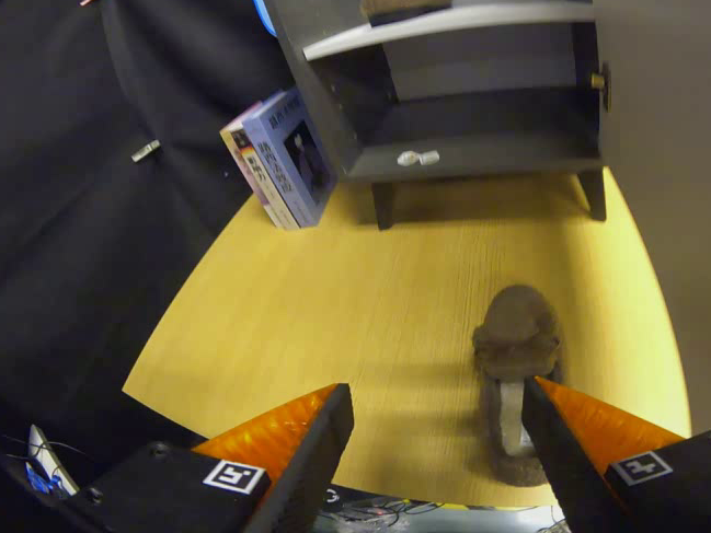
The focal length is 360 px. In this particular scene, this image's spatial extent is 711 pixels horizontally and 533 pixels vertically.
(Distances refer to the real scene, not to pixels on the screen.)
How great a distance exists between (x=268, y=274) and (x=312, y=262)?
85 millimetres

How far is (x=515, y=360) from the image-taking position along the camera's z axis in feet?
0.934

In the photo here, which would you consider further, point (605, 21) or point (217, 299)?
point (217, 299)

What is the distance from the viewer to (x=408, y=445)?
0.321m

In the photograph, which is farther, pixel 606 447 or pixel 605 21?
pixel 605 21

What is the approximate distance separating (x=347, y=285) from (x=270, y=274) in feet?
0.532

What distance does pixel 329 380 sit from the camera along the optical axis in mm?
411

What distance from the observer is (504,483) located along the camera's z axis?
0.255m

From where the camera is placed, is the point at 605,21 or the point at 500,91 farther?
the point at 500,91

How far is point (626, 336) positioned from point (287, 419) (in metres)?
0.354

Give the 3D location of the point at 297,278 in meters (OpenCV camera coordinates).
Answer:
(-0.093, 0.023, 0.568)

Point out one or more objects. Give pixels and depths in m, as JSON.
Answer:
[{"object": "dark shoe cabinet", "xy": [482, 150], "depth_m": 0.415}]

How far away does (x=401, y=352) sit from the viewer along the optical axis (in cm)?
40.2

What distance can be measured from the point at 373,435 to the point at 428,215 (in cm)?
38.2

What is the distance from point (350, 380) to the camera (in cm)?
40.2

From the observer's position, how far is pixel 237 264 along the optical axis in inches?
26.34

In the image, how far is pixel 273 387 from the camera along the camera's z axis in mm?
431

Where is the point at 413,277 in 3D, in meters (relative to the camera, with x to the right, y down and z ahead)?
(0.077, 0.017, 0.477)
